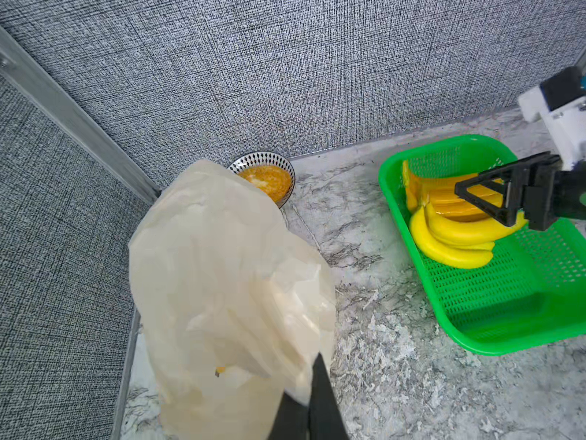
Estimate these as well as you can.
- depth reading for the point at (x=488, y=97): 25.1 inches
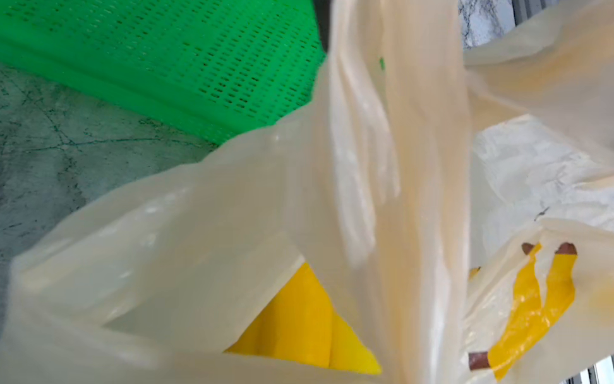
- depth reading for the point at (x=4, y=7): 16.3 inches
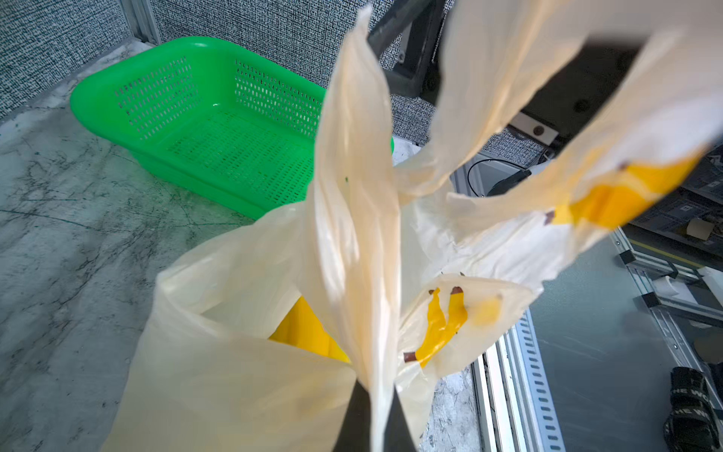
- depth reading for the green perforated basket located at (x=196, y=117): 17.2 inches
